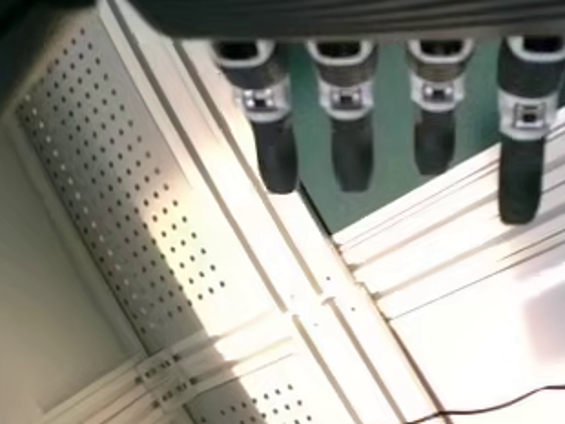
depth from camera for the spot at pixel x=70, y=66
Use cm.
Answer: 81.5
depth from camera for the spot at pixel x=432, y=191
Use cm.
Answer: 62.9
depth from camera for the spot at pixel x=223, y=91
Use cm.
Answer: 69.1
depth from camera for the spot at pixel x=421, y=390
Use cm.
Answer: 68.6
